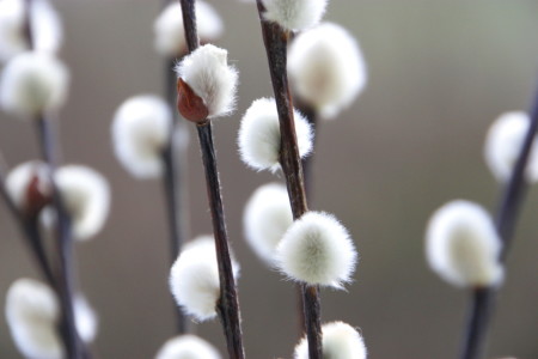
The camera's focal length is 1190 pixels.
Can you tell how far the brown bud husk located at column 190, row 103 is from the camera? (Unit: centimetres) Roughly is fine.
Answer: 19 centimetres.
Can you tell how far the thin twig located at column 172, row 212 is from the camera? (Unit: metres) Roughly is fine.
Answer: 0.27 metres.
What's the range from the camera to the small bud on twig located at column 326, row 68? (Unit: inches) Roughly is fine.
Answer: 10 inches.
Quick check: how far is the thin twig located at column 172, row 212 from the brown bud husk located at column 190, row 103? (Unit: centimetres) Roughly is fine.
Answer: 9 centimetres.
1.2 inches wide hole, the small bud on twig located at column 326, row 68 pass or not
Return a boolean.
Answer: True
